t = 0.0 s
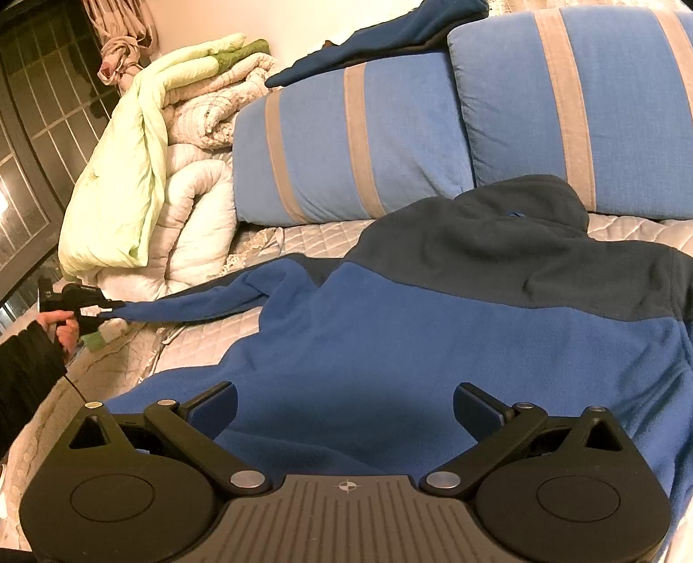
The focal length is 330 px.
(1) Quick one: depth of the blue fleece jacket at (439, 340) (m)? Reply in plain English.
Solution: The camera is separated from the blue fleece jacket at (439, 340) by 0.310 m.
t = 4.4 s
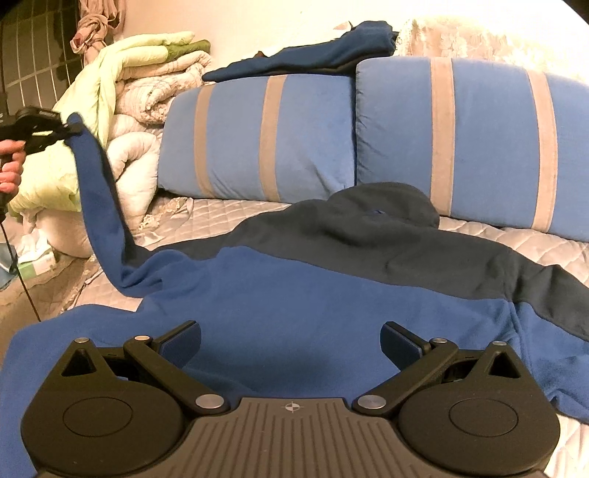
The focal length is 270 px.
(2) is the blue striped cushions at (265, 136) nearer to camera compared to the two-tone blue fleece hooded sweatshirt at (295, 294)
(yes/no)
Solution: no
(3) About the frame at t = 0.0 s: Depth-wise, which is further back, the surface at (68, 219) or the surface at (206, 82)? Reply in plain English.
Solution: From the camera's viewpoint, the farther of the surface at (68, 219) and the surface at (206, 82) is the surface at (206, 82).
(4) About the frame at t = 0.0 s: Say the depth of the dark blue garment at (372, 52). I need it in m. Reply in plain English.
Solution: The picture puts the dark blue garment at (372, 52) at a depth of 0.501 m.
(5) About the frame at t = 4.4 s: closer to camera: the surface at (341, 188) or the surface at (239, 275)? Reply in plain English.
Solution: Between the surface at (341, 188) and the surface at (239, 275), the lens is nearest to the surface at (239, 275).
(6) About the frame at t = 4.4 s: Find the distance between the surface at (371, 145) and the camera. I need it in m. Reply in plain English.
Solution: The distance between the camera and the surface at (371, 145) comes out to 0.481 m.
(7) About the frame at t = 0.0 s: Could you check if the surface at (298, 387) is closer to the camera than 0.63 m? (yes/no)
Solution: yes
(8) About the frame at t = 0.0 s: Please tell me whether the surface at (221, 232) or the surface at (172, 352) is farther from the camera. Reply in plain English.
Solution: Of the surface at (221, 232) and the surface at (172, 352), the one farther from the camera is the surface at (221, 232).
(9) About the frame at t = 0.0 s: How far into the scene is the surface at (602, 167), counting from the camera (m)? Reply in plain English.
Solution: The surface at (602, 167) is at a depth of 0.335 m.
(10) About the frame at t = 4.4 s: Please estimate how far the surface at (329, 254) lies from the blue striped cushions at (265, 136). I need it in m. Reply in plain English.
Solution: As the crow flies, the surface at (329, 254) to the blue striped cushions at (265, 136) is 0.335 m.
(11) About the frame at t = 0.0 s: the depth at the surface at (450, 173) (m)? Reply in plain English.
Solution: The camera is separated from the surface at (450, 173) by 0.500 m.
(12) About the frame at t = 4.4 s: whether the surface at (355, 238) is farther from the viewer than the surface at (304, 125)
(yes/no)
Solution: no
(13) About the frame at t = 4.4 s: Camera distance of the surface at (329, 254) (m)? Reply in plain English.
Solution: The distance between the lens and the surface at (329, 254) is 0.394 m.
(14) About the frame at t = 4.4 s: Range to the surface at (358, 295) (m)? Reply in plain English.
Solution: From where the picture was taken, the surface at (358, 295) is about 0.333 m away.
